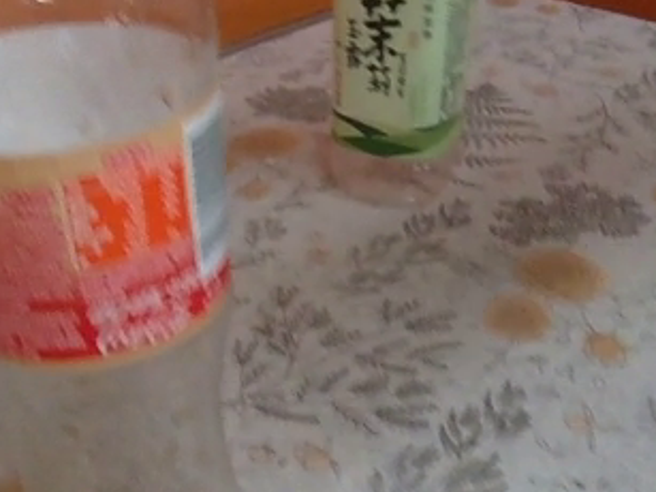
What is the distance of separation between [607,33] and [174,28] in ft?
1.898

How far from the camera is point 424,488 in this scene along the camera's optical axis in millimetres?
280

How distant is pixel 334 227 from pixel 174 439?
0.250 meters

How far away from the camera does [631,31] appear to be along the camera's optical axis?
665 millimetres

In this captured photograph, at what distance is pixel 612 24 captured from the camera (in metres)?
0.679

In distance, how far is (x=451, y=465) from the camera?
11.42 inches

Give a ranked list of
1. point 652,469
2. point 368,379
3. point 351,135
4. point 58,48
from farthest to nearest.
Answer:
point 351,135 > point 368,379 > point 652,469 > point 58,48

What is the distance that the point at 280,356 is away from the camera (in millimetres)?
339

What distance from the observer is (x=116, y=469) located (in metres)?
0.181

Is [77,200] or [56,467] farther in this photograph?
[56,467]

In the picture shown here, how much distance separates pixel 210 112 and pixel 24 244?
1.62 inches

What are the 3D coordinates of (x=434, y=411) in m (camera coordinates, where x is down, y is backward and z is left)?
(0.063, -0.313, -0.040)

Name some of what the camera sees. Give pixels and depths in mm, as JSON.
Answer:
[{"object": "green-labelled bottle", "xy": [407, 37], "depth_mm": 388}]

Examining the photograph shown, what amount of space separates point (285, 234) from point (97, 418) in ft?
0.841

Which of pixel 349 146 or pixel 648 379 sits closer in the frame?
pixel 648 379

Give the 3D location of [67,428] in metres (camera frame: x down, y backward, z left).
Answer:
(0.038, -0.167, 0.054)

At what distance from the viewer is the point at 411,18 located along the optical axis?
1.257ft

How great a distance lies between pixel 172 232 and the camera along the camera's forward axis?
151 millimetres
